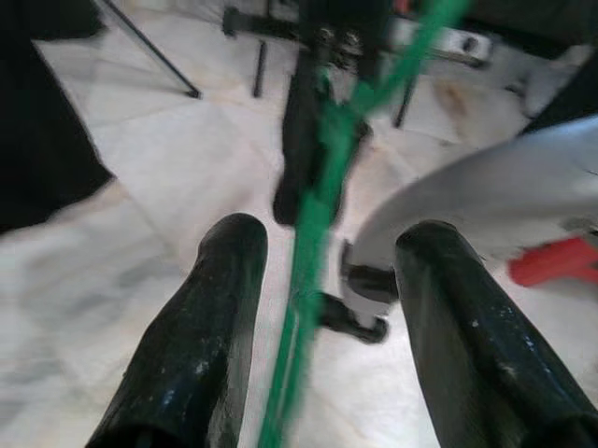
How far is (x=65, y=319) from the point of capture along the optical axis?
0.762 m

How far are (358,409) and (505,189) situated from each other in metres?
0.602

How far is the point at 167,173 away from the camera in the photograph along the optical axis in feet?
2.926

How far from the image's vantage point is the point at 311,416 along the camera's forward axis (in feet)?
2.309

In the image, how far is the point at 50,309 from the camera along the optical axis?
768 mm

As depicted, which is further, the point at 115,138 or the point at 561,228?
the point at 115,138

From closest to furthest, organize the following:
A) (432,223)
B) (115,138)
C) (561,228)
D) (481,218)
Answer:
(432,223) → (561,228) → (481,218) → (115,138)

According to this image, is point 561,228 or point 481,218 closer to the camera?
point 561,228

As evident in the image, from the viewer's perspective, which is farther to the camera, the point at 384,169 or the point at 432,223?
the point at 384,169

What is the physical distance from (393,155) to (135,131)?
65.7 cm

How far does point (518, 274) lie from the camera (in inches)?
37.15

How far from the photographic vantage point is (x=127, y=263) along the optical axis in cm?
81.3

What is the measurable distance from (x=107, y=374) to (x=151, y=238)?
286 mm

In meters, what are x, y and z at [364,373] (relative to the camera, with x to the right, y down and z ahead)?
(0.124, 0.298, 0.747)

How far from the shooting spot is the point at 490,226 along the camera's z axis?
27.3cm

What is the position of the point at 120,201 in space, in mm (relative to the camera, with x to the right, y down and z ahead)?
(-415, -52, 855)

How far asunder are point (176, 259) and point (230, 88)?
1.591 ft

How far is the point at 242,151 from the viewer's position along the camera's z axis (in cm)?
94.1

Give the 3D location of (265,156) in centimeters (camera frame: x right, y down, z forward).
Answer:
(-9.1, -17.0, 94.6)

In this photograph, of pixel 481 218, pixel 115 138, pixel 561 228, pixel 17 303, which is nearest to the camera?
pixel 561 228

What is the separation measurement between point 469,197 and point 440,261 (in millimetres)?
212

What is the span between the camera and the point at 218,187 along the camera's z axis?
89.7 cm

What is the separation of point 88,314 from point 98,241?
157 millimetres
